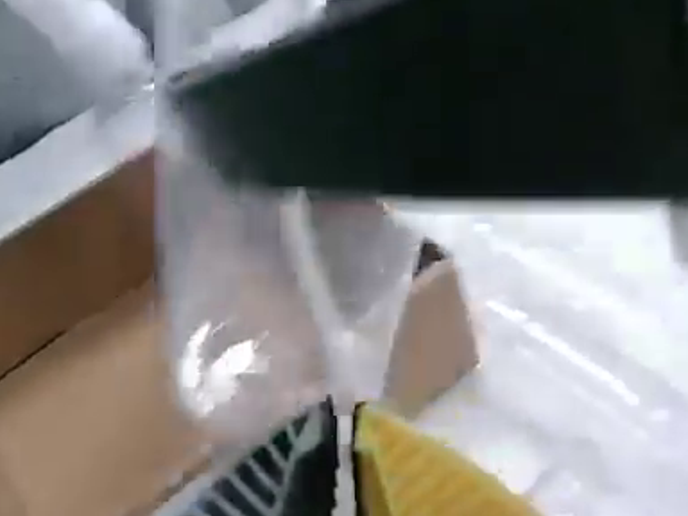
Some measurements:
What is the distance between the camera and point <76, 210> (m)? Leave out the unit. 0.321
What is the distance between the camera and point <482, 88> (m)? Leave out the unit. 0.068
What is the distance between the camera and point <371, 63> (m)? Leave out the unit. 0.072
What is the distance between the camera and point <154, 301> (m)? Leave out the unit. 0.310
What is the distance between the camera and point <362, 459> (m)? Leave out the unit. 0.119
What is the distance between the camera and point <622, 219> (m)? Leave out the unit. 0.273
